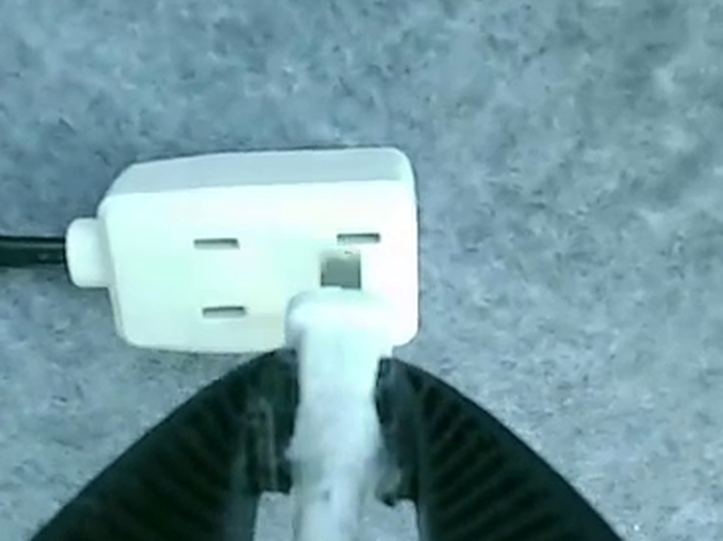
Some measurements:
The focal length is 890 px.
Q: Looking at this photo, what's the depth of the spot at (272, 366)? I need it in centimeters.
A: 12.2 cm.
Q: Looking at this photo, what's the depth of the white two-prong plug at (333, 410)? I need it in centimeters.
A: 12.0 cm.
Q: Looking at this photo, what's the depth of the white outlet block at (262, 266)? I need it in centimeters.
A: 13.8 cm.
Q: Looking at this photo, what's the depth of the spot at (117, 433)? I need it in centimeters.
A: 18.4 cm.
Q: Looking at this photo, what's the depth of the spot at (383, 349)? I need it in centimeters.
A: 12.6 cm.
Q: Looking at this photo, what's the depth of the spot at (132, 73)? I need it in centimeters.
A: 14.5 cm.
